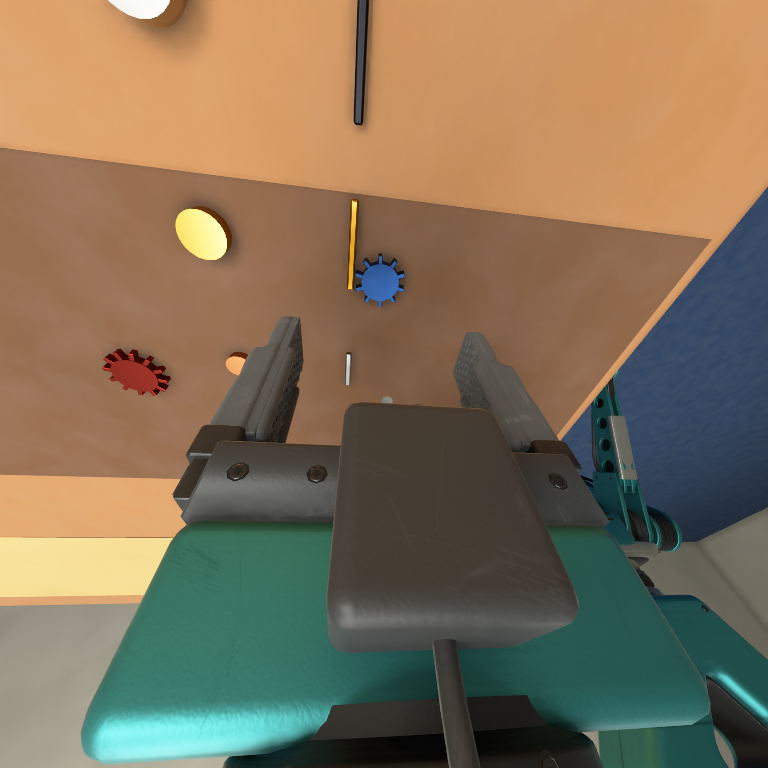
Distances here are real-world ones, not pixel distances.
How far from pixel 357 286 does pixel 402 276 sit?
0.106 feet

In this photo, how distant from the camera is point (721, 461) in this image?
70.42 inches

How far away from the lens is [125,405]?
0.887 feet

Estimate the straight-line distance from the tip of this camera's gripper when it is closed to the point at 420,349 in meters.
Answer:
0.091

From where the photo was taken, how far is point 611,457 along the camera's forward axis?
651 millimetres

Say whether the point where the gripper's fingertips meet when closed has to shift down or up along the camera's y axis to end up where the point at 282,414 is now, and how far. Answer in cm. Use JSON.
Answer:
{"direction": "down", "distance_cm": 3.3}

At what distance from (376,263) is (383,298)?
24 millimetres

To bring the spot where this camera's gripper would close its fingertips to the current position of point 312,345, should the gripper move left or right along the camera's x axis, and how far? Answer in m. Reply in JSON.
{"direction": "left", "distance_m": 0.058}

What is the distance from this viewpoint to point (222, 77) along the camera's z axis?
137 mm

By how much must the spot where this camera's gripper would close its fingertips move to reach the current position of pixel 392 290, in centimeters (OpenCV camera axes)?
(0.7, -4.5, 4.3)

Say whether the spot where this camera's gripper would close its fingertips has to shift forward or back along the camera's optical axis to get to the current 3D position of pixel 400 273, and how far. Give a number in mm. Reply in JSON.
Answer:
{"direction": "forward", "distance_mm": 39}

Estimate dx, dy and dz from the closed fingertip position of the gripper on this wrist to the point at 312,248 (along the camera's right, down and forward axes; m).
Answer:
(-0.046, -0.068, 0.030)

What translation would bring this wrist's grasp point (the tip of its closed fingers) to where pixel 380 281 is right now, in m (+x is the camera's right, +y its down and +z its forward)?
(-0.002, -0.050, 0.039)

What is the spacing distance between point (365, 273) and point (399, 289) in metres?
0.026

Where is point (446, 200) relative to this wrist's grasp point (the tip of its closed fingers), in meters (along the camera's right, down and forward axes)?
(0.039, -0.091, 0.016)

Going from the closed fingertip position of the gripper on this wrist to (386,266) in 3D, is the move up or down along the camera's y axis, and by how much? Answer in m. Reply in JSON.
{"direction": "up", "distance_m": 0.057}

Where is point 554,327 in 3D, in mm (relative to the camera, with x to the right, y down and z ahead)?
(139, -46, 233)

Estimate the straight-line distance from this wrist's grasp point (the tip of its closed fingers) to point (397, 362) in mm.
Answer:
94

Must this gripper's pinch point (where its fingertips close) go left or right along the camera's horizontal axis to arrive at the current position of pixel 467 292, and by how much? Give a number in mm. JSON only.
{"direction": "right", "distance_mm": 62}

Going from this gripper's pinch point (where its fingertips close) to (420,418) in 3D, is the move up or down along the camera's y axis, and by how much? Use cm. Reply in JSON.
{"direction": "down", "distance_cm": 2.7}
